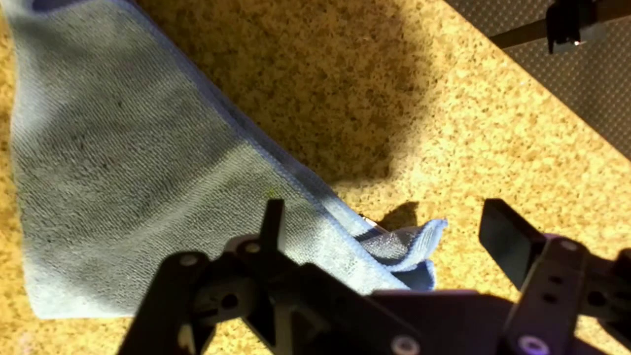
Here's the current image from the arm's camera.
Estimate how far from the lens the surface at (50, 151) is.
(a) 46 mm
(b) 98 mm
(c) 434 mm
(d) 206 mm
d

Where along the depth axis is the surface at (62, 167), counting from the camera?
(a) 740 mm
(b) 390 mm
(c) 1404 mm
(d) 205 mm
d

what is distance of the surface at (35, 46) to the camera
(a) 194 mm
(b) 323 mm
(c) 117 mm
a

Which of the surface at (518, 138) or the surface at (538, 266) is the shorter distance from the camera?
(a) the surface at (538, 266)
(b) the surface at (518, 138)
a

